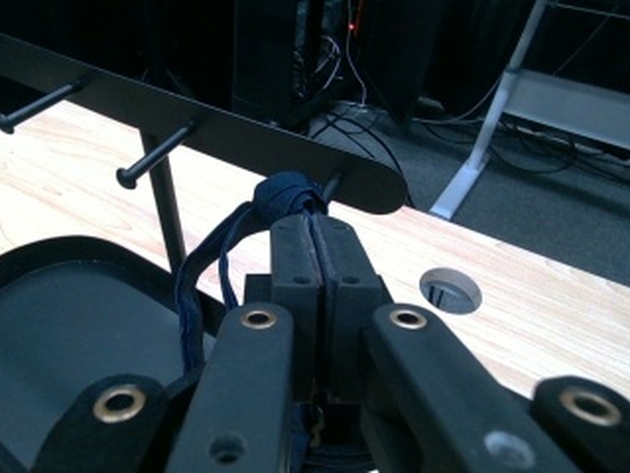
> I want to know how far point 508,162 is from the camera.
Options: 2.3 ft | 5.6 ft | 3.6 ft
5.6 ft
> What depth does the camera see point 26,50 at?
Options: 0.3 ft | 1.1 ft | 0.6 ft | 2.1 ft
0.6 ft
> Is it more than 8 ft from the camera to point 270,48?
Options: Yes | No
No
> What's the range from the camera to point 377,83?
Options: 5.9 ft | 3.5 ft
5.9 ft
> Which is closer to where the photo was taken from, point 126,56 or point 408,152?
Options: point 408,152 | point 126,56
point 126,56
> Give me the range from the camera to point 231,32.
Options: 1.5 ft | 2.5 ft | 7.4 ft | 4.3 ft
4.3 ft
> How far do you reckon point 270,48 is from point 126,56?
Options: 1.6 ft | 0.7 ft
1.6 ft
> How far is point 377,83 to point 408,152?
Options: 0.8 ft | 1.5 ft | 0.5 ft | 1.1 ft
1.1 ft
